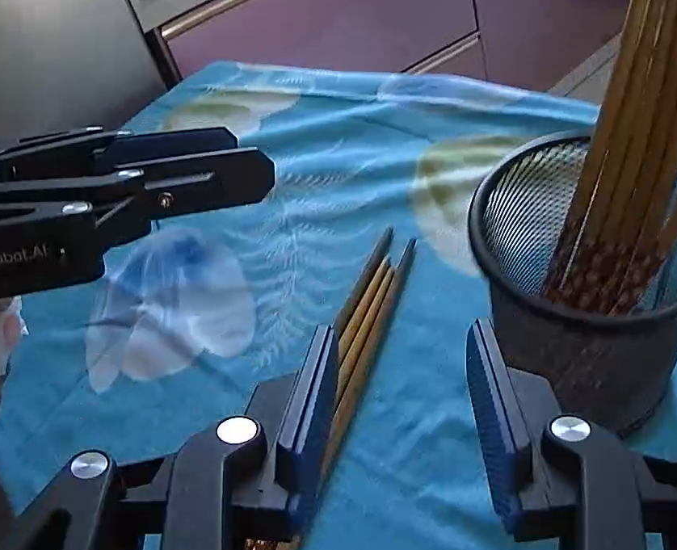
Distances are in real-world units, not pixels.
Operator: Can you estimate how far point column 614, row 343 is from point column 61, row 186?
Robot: Roughly 16.2 centimetres in a straight line.
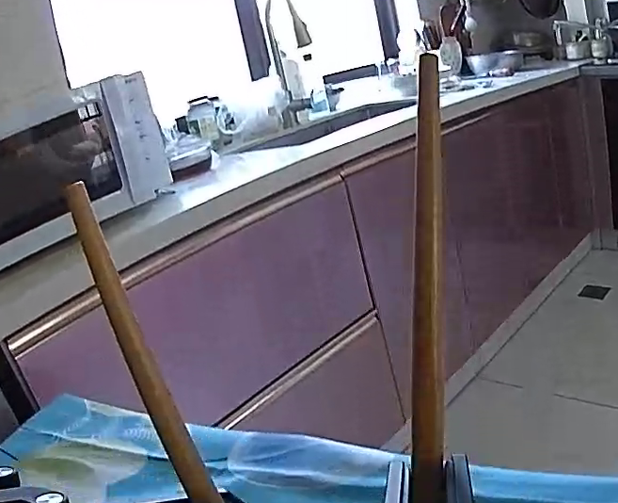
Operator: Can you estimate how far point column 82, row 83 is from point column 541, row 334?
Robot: Roughly 158.0 centimetres in a straight line.
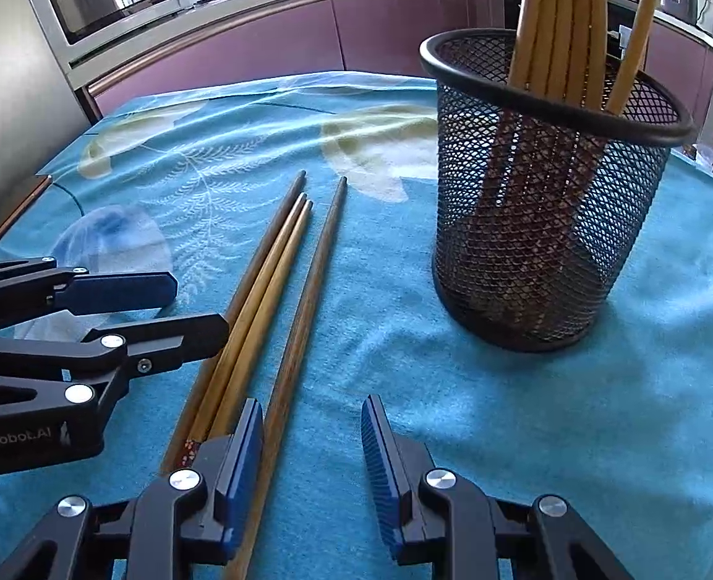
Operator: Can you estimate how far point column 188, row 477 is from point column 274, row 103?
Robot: Roughly 31.2 centimetres in a straight line.
